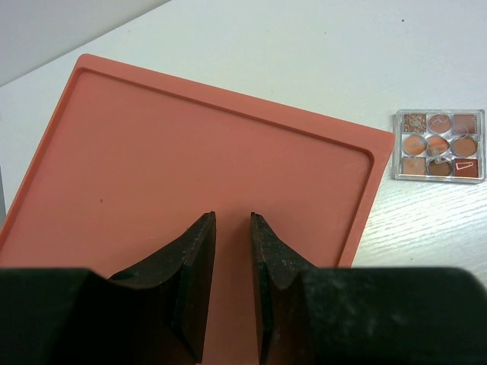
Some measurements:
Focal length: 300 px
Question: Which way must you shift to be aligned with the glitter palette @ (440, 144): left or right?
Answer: Right

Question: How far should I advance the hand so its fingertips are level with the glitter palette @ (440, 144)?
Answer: 0.115 meters

